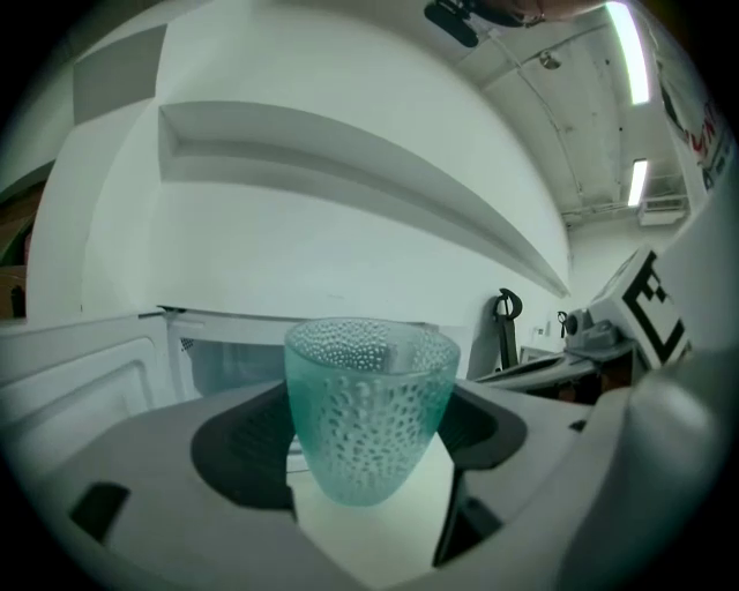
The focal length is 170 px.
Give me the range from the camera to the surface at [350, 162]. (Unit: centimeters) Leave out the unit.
48
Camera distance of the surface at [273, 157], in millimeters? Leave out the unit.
392
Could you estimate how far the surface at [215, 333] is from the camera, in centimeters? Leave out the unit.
14
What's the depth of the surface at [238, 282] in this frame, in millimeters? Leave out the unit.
377
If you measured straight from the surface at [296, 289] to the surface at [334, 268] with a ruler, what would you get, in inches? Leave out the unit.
5
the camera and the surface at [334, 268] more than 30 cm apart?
yes
